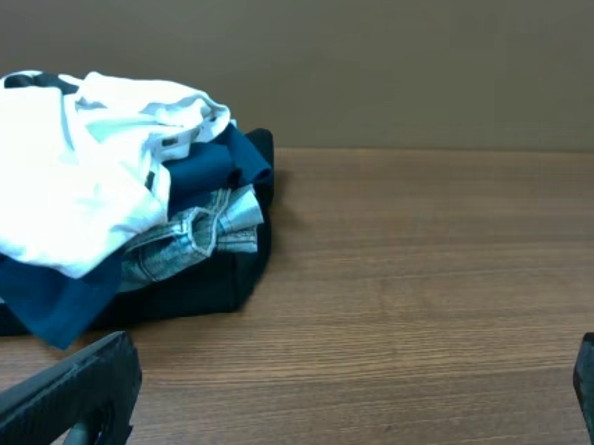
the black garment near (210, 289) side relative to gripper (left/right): left
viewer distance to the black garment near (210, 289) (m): 0.332
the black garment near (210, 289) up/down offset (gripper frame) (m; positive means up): -0.136
